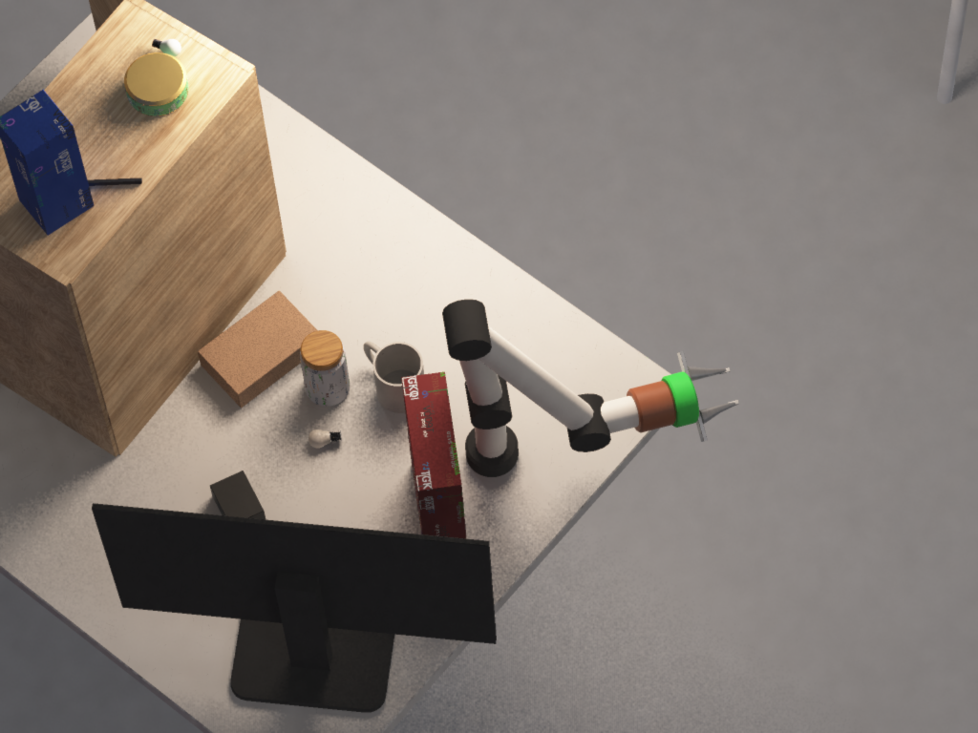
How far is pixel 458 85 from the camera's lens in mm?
6377

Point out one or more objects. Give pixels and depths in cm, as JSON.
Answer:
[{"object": "monitor", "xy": [302, 596], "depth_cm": 460.7}]

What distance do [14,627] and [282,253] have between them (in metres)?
1.10

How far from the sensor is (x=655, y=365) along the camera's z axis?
5050 mm

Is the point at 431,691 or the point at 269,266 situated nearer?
the point at 269,266

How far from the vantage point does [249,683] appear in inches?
189.96

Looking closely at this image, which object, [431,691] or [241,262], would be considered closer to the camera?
[241,262]

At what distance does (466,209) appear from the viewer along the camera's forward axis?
246.19 inches

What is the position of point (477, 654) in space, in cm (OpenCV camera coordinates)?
(-2.0, 48.9, 584.6)

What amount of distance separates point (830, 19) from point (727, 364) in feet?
2.48

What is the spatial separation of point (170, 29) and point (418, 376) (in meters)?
0.59

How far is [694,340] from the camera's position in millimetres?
6114

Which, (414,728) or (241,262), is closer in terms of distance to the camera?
(241,262)

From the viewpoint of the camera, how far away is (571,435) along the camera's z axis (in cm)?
484.0

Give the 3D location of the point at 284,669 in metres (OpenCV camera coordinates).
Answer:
(-0.288, 0.426, 4.834)

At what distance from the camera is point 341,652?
4843 mm

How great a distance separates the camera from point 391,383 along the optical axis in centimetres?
504.6

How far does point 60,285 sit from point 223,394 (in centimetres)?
53.7
